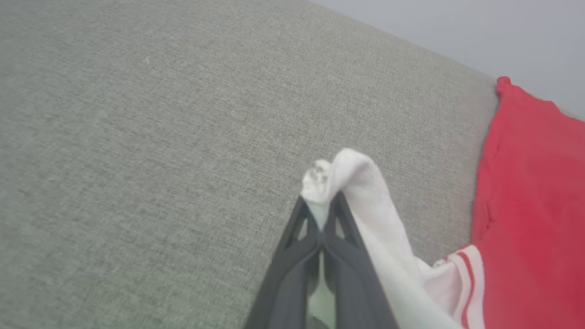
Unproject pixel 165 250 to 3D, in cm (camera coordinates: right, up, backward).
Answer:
(-5.2, -3.5, -13.6)

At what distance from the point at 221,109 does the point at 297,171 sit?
6.1cm

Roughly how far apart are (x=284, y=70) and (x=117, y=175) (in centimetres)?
13.4

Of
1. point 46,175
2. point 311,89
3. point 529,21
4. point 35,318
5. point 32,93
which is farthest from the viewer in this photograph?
point 529,21

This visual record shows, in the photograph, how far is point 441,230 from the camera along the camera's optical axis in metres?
0.163

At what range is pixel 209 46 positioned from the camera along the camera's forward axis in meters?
0.242

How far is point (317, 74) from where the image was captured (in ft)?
0.799

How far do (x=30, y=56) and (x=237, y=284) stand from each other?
0.614 ft

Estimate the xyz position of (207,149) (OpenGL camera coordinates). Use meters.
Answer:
(-0.044, 0.008, -0.173)

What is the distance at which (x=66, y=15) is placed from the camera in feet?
0.789

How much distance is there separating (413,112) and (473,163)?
58 mm

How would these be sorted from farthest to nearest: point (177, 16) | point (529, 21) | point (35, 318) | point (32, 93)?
point (529, 21), point (177, 16), point (32, 93), point (35, 318)

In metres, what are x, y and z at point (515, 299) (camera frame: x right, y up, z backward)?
(0.107, -0.065, -0.137)

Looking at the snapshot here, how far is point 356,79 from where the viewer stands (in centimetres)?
25.3

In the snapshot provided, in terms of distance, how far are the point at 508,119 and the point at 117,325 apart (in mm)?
309

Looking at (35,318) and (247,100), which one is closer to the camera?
(35,318)

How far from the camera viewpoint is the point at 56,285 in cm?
12.2

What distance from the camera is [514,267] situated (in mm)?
149

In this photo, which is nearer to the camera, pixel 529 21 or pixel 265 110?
pixel 265 110

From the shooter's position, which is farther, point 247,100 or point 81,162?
point 247,100

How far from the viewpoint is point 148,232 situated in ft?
0.457

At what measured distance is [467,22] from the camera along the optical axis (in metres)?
0.501

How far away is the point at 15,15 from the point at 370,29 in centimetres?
30.7
